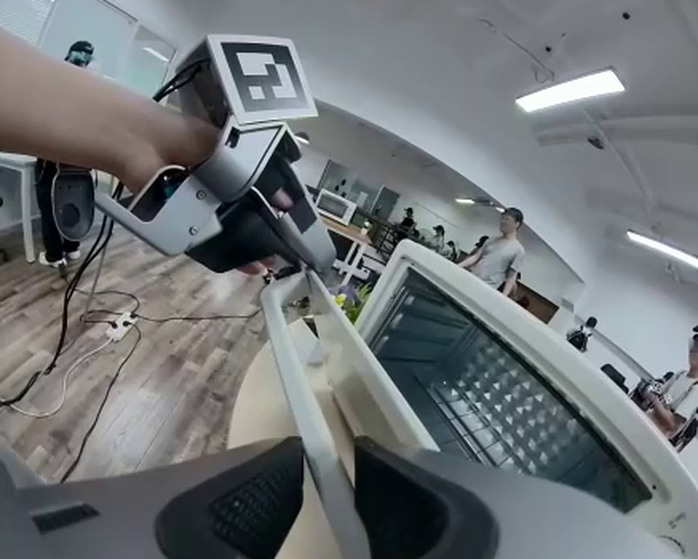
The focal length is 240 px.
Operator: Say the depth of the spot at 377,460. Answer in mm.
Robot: Around 74 millimetres.
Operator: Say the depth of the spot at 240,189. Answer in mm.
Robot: Around 134 millimetres.
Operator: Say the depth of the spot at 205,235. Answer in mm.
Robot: Around 144 millimetres.
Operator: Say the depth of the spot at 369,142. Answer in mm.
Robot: Around 4202 millimetres.
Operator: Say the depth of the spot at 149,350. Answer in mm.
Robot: Around 1006 millimetres.
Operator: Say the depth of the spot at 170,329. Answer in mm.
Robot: Around 1211 millimetres.
